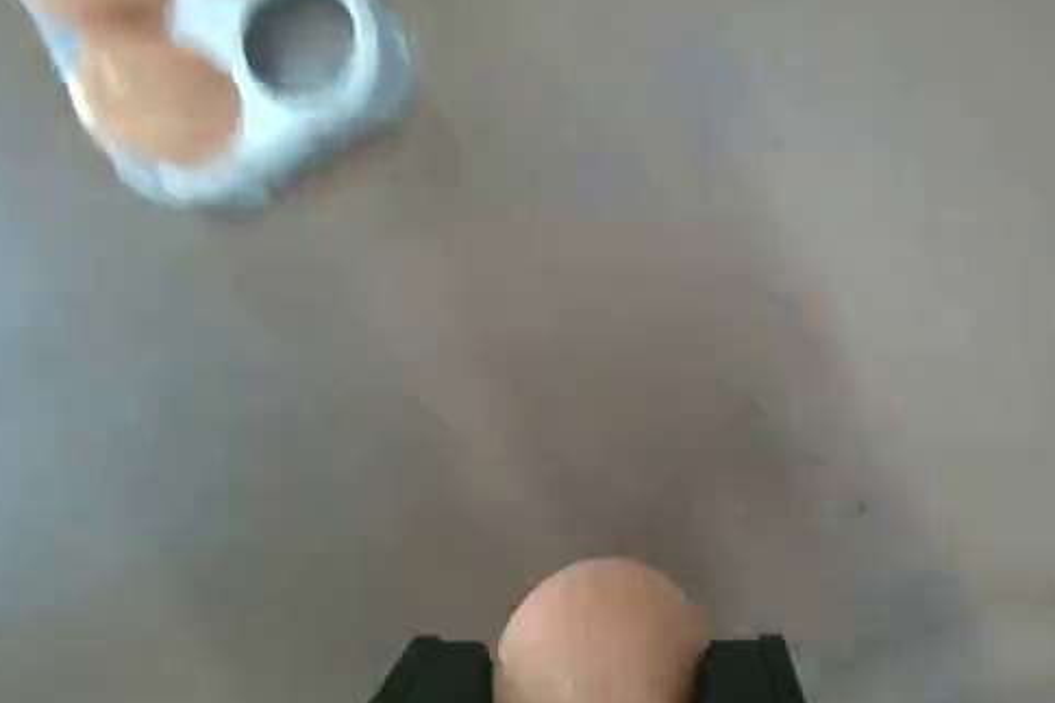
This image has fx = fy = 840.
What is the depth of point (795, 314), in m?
0.295
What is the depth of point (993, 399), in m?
0.291
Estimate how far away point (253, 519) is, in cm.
33.6
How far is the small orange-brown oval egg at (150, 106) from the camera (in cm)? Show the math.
True size ≈ 4.0 cm
Edge pixels: (130, 154), (177, 44)
Apparent size = √((177 − 130)² + (154 − 44)²) = 120 px
Distance = focal length × true size ÷ apparent size = 840 × 4.0 ÷ 120 = 28.0 cm
